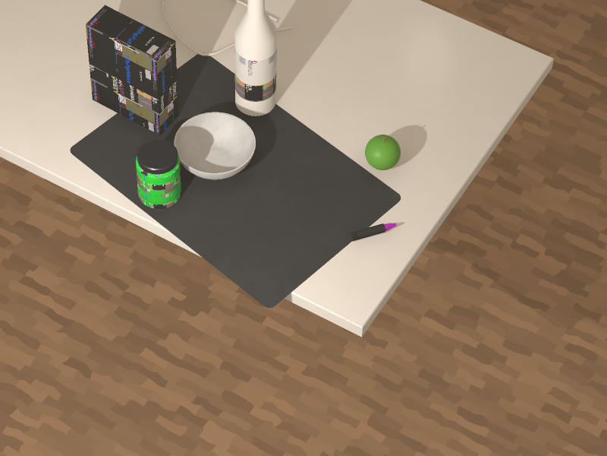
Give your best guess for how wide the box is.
About 18 cm
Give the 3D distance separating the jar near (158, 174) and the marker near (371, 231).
About 39 cm
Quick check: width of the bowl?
About 14 cm
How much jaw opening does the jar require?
About 8 cm
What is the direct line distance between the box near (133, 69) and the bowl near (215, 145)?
About 21 cm
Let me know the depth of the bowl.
About 360 cm
